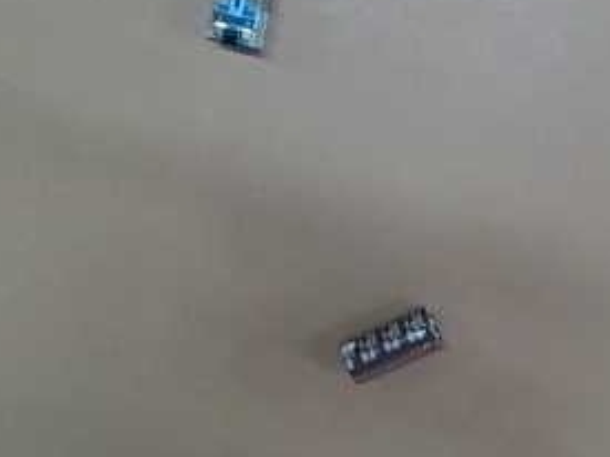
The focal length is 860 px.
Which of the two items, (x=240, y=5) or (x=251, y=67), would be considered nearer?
(x=240, y=5)

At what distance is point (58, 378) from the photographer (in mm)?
617

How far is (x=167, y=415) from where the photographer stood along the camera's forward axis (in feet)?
2.01

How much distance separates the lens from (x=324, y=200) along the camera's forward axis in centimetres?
56.9

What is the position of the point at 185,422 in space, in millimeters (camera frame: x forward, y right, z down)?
(611, -81, 133)

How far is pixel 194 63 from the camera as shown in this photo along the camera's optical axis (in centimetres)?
56.3

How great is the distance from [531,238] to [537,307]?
4.7cm

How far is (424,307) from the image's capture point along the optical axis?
0.57 meters

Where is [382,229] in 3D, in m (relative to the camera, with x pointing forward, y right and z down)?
(0.567, 0.052, 0.000)

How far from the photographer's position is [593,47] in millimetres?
527

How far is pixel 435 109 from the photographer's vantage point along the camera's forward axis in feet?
1.80

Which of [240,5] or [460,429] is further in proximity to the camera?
[460,429]

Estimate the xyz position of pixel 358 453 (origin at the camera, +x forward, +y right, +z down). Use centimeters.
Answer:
(59.9, 3.8, 15.5)

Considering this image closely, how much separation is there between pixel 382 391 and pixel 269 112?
0.20 m

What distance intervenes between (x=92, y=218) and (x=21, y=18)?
138mm

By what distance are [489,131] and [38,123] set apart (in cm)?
29.6

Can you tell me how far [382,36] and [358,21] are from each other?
0.02 meters

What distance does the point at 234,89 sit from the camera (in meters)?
0.56

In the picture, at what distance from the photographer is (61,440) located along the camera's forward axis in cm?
62.6

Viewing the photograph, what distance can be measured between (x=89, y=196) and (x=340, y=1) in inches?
8.31
